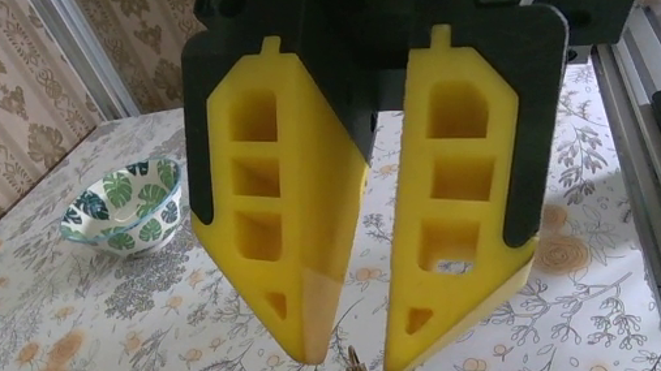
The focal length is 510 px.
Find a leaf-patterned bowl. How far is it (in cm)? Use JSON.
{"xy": [127, 211], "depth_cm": 52.2}
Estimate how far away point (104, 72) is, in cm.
79.9
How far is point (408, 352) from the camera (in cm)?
9.8
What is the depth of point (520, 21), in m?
0.083
